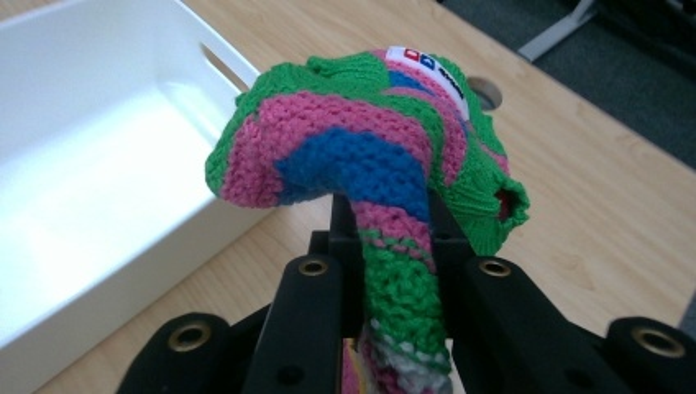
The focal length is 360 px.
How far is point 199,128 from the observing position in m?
0.329

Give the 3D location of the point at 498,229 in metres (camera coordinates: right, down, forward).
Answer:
(0.058, 0.012, 0.137)

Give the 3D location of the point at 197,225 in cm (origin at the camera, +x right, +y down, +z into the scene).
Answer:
(-9.0, 1.8, 21.5)

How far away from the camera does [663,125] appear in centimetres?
122.8

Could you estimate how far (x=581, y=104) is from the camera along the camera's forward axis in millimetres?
387

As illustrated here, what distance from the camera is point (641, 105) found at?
1.264 metres

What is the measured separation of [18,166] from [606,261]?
0.501 meters

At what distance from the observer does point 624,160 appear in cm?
35.5

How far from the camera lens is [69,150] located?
0.307 metres

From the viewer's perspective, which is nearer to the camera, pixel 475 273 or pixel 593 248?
pixel 475 273

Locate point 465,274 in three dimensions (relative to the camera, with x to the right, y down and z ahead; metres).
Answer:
(0.023, 0.015, 0.070)

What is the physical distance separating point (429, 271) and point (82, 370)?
10.64 inches

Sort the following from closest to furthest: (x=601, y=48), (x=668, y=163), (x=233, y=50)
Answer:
1. (x=233, y=50)
2. (x=668, y=163)
3. (x=601, y=48)

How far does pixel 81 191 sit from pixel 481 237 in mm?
313

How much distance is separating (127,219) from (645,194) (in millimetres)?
465

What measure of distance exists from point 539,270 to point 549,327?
10.70 inches

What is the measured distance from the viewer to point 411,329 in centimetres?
6.9

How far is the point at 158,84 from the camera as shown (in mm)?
341

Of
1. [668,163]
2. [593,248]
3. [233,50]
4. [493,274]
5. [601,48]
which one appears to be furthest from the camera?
[601,48]

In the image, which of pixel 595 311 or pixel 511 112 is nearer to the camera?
pixel 595 311

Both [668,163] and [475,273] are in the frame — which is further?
[668,163]

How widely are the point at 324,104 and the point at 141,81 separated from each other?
0.321 metres

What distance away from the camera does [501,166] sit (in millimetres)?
134
